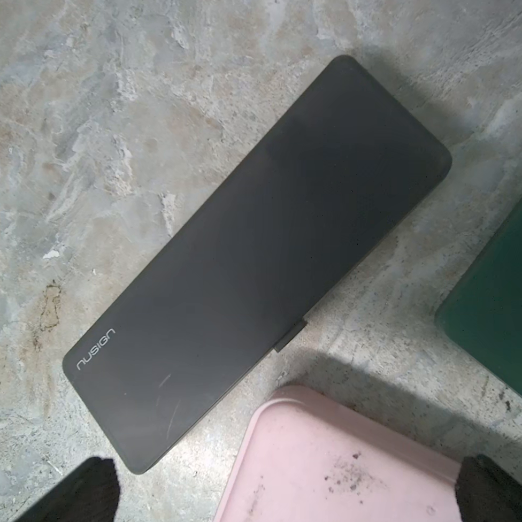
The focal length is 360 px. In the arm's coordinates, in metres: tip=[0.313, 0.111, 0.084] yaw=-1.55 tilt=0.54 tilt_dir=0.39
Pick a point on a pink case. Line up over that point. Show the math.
Pink case: pixel (337, 517)
Spot straight below the gripper: (306, 405)
Error right in the picture ≈ 0.013 m
Error up in the picture ≈ -0.038 m
Picture right, in the arm's axes = (cos(yaw), sin(yaw)) = (cos(-1.55), sin(-1.55)) = (0.021, -1.000)
Picture up, in the arm's axes = (-sin(yaw), cos(yaw)) = (1.000, 0.021)
Move = error right * picture right + error up * picture up = 0.013 * (0.021, -1.000) + (-0.038) * (1.000, 0.021) = (-0.038, -0.014) m
Goal = tip + move = (0.313, 0.111) + (-0.038, -0.014) = (0.275, 0.097) m
Distance to move = sqrt((-0.038)^2 + (-0.014)^2) = 0.040 m
Lined up already (within 0.02 m)? 0.040 >= 0.02, so no
